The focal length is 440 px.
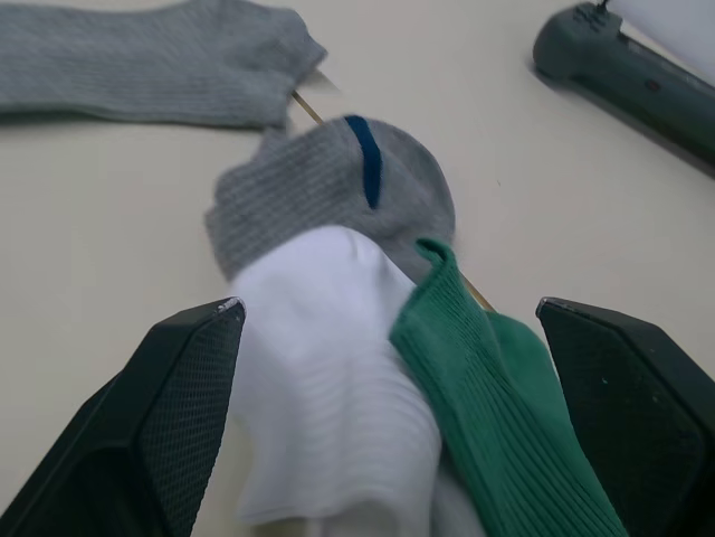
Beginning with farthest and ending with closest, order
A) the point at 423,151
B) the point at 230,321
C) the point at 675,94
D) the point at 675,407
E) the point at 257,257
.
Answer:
the point at 675,94
the point at 423,151
the point at 257,257
the point at 230,321
the point at 675,407

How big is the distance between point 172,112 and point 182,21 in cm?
6.6

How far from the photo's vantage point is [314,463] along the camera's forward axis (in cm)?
9.7

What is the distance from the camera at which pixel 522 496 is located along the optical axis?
10.0cm

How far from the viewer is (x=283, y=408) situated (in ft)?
0.35

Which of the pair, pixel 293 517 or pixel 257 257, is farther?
pixel 257 257

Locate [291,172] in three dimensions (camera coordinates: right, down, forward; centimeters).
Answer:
(-2.3, -3.3, 15.3)

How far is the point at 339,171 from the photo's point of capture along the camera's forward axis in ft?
0.54

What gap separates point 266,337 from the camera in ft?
0.38

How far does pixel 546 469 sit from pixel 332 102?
0.19 m

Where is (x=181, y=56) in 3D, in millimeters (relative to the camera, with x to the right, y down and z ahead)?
(-83, -98, 204)

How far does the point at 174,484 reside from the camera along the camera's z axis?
0.07 meters

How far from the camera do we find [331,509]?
3.65 inches

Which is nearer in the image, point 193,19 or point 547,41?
point 193,19

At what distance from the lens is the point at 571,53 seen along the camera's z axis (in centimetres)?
28.8

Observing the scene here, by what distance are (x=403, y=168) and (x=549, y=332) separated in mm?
95

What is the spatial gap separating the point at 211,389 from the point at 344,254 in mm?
60
